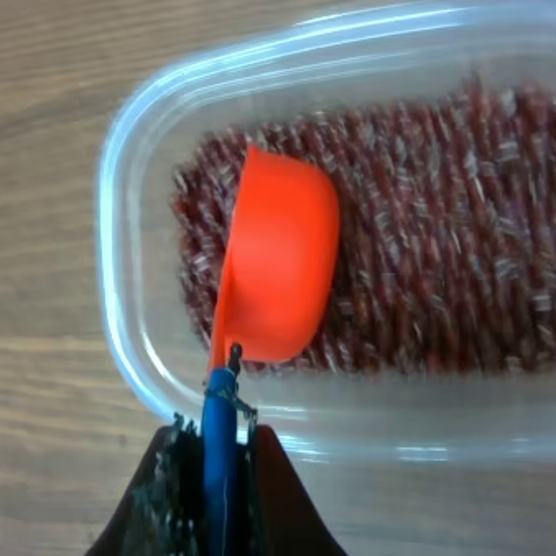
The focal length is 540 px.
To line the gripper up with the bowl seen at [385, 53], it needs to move six centimetres right.
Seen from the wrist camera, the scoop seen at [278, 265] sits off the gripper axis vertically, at one centimetre up.
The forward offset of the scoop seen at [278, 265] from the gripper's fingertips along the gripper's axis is six centimetres.
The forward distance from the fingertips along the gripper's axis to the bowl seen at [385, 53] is fifteen centimetres.
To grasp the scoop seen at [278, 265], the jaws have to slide right.
